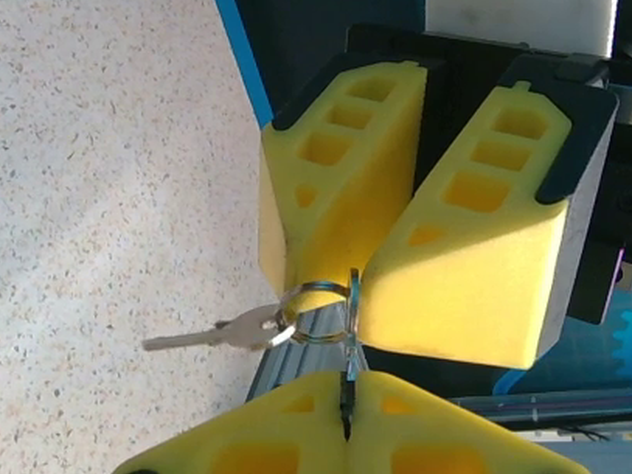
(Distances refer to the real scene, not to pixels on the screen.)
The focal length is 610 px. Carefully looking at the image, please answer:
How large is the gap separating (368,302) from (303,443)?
0.032 meters

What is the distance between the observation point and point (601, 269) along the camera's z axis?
0.154 metres

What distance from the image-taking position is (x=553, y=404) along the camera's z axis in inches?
29.15

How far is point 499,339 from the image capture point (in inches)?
4.29

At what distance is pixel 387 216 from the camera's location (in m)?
0.137

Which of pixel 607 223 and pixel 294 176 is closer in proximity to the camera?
pixel 294 176

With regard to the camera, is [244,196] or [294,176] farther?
[244,196]

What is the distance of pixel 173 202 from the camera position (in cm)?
42.4

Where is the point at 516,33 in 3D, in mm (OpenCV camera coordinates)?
(51, -52, 149)

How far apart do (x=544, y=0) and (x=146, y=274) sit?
306 mm

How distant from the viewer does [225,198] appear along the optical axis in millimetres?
501

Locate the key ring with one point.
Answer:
[314, 310]

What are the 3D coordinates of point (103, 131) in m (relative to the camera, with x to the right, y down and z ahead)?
(-0.127, -0.063, 0.362)

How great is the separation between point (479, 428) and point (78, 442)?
292 millimetres

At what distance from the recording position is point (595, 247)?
0.154 metres

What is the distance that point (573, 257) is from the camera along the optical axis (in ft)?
0.391

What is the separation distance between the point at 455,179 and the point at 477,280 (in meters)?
0.020

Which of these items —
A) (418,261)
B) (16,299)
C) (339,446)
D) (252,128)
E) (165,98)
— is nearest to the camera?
(339,446)
